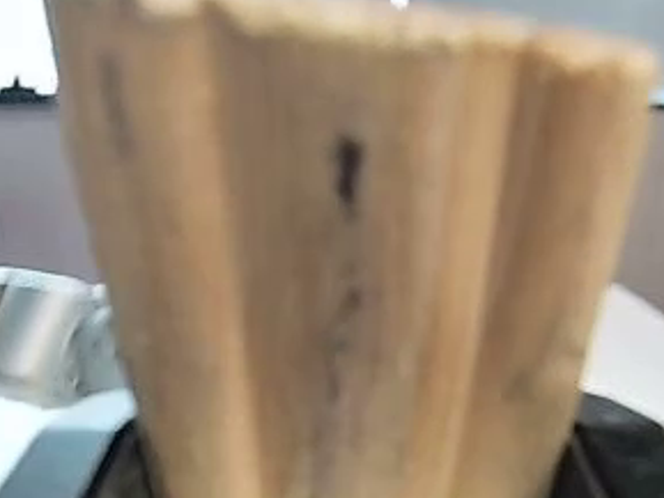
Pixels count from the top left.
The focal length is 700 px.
<question>Estimate the camera's range to pixel (449, 340).</question>
<answer>~6.2 centimeters</answer>
<question>How far away from the viewer does pixel (173, 437) sit?</question>
<answer>~6.6 centimeters</answer>
<question>How far away from the viewer does pixel (217, 340) sit?</question>
<answer>~6.2 centimeters</answer>
<question>Depth to pixel (168, 370), please.</question>
<answer>~6.3 centimeters</answer>
<question>From where this photo was taken, how far away is pixel (462, 414)?</question>
<answer>~6.5 centimeters</answer>
<question>Pixel (217, 340) and pixel (449, 340): distance?</question>
<answer>~2.1 centimeters</answer>
